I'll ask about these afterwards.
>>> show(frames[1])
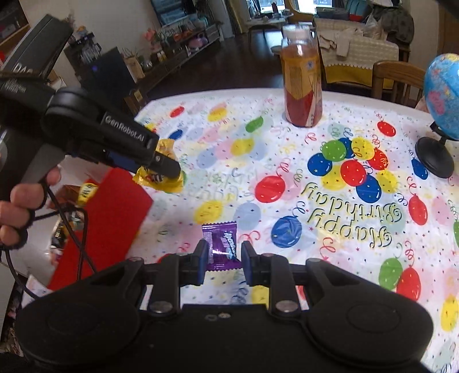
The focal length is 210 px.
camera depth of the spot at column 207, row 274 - 25.8 cm
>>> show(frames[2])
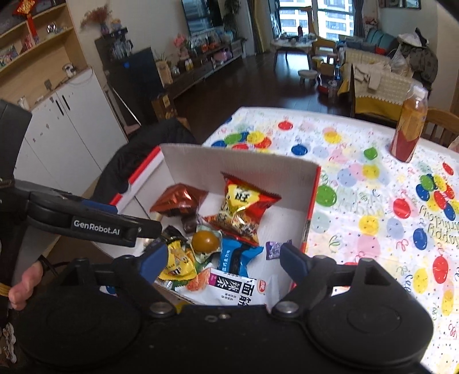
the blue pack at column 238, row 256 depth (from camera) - 27.7 cm
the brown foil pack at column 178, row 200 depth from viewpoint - 33.5 cm
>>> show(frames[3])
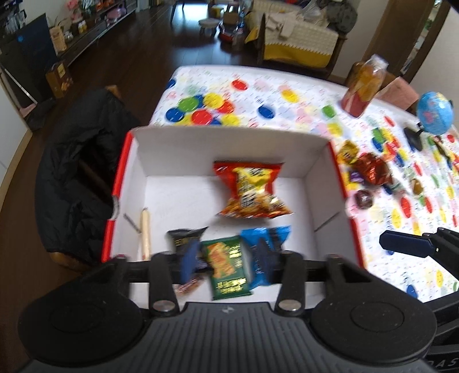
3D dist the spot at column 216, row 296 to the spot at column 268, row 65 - 210.7 cm
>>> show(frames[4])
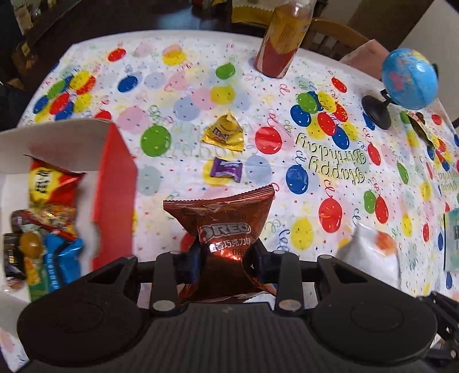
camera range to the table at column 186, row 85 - 32.8 cm
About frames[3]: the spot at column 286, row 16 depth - 137.6 cm
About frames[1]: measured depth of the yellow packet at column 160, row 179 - 20.5 cm
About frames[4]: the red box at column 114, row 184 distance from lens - 18.1 cm
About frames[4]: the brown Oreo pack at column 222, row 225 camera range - 13.7 cm
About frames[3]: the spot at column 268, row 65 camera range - 180.9 cm
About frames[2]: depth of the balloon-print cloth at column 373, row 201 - 33.1 cm
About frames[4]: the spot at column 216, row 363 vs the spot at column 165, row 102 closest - The spot at column 216, row 363
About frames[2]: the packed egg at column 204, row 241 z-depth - 30.7 cm
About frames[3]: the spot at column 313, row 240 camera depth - 31.6 cm
